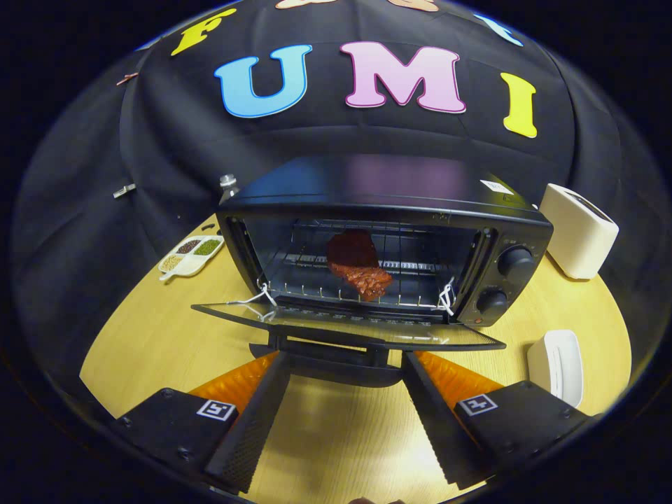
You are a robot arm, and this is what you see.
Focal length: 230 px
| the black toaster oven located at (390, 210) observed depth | 165 mm. |
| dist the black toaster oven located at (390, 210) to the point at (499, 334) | 247 mm. |
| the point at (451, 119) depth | 500 mm. |
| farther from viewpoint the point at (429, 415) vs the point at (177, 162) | The point at (177, 162). |
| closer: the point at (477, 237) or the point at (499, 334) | The point at (477, 237). |
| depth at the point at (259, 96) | 503 mm. |
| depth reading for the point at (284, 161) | 643 mm. |
